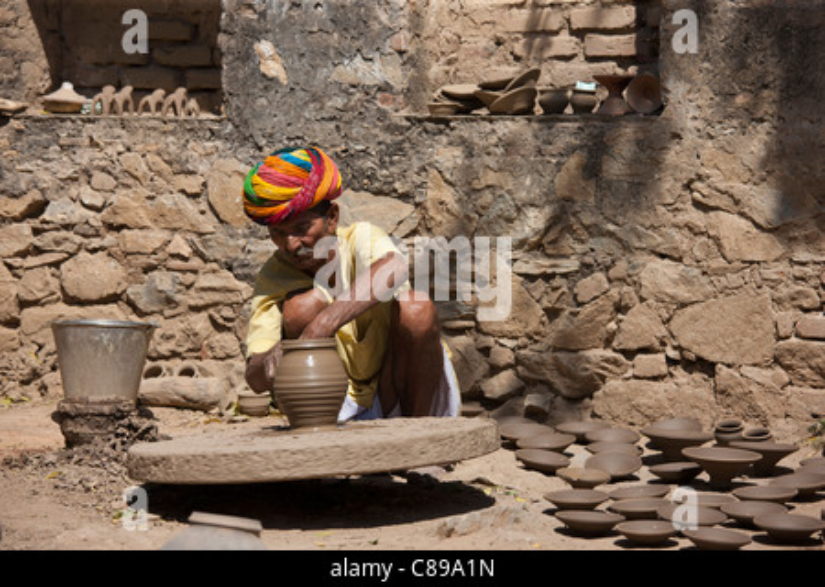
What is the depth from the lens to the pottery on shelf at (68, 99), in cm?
586.3
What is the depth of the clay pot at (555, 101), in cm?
545.7
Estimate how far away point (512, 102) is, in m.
5.40
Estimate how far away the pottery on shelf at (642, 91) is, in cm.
546.5
